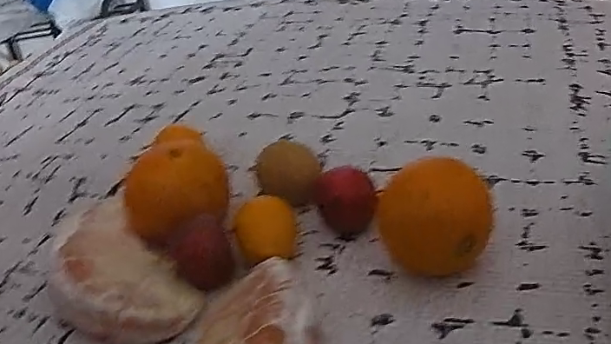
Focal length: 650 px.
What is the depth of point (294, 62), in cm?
37.8
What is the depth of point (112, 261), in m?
0.23
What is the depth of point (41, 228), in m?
0.29
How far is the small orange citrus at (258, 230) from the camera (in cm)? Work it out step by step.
True size ~ 2.2 cm
Edge pixels: (234, 235), (297, 223)
Apparent size = sqrt((297 - 234)**2 + (235 - 223)**2) = 64 px
Distance from the camera = focal length * true size / apparent size = 650 * 2.2 / 64 = 22.3 cm
